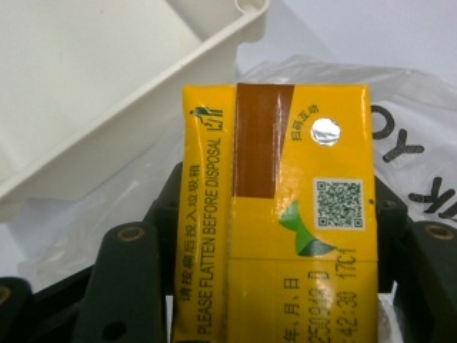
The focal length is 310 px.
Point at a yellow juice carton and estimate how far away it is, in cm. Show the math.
Pixel: (276, 282)
Edge pixels: (180, 213), (374, 213)
Size in the image = 374 - 180 = 194 px
Actual size ~ 4.6 cm
Depth = focal length * actual size / size in the image = 310 * 4.6 / 194 = 7.4 cm
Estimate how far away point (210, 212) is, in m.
0.074
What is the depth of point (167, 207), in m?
0.079
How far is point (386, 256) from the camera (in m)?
0.078
